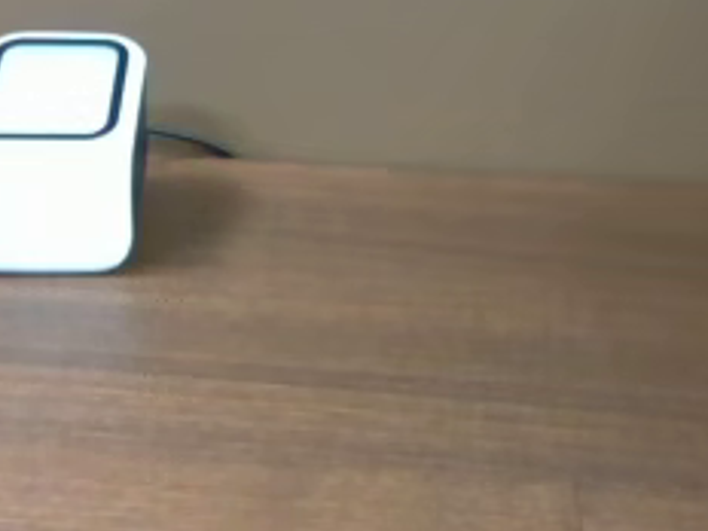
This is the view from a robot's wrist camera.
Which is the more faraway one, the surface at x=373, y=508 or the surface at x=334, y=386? The surface at x=334, y=386
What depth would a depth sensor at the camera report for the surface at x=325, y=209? 57.1 cm
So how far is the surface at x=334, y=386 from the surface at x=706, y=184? 32.1 cm
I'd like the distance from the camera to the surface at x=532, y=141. 62.1 cm
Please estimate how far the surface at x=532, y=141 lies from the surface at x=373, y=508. 32.7 cm
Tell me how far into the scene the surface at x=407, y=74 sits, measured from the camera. 60.4 cm
